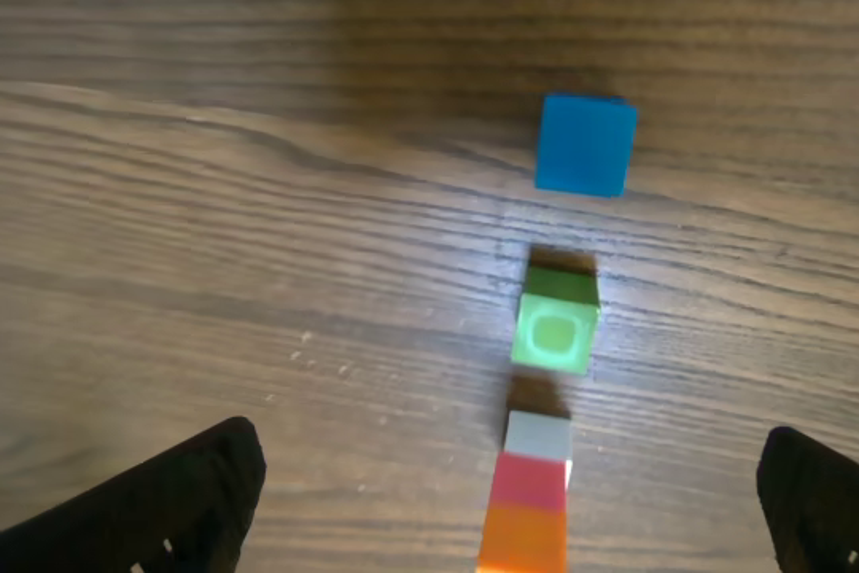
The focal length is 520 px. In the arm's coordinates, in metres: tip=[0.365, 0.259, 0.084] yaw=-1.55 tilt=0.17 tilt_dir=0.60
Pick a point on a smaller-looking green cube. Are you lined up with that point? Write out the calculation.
Smaller-looking green cube: at (560, 304)
Where the gripper would land: (532, 308)
Offset right in the image ≈ 0.008 m
Offset up in the image ≈ 0.003 m
Image right, in the arm's axes = (cos(yaw), sin(yaw)) = (cos(-1.55), sin(-1.55)) = (0.021, -1.000)
Image up, in the arm's axes = (-sin(yaw), cos(yaw)) = (1.000, 0.021)
Move = offset right · image right + offset up · image up = 0.008 · (0.021, -1.000) + 0.003 · (1.000, 0.021) = (0.003, -0.008) m
Target = tip + move = (0.365, 0.259) + (0.003, -0.008) = (0.368, 0.251) m
Length of the move = √(0.003² + (-0.008)²) = 0.009 m
Lined up (within 0.02 m)? 0.009 < 0.02, so yes
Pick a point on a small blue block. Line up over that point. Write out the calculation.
Small blue block: at (589, 124)
Where the gripper would land: (532, 308)
Offset right in the image ≈ 0.013 m
Offset up in the image ≈ 0.058 m
Image right, in the arm's axes = (cos(yaw), sin(yaw)) = (cos(-1.55), sin(-1.55)) = (0.021, -1.000)
Image up, in the arm's axes = (-sin(yaw), cos(yaw)) = (1.000, 0.021)
Move = offset right · image right + offset up · image up = 0.013 · (0.021, -1.000) + 0.058 · (1.000, 0.021) = (0.058, -0.012) m
Target = tip + move = (0.365, 0.259) + (0.058, -0.012) = (0.423, 0.247) m
Length of the move = √(0.058² + (-0.012)²) = 0.059 m
Lined up to begin with (within 0.02 m)? 0.059 ≥ 0.02, so no
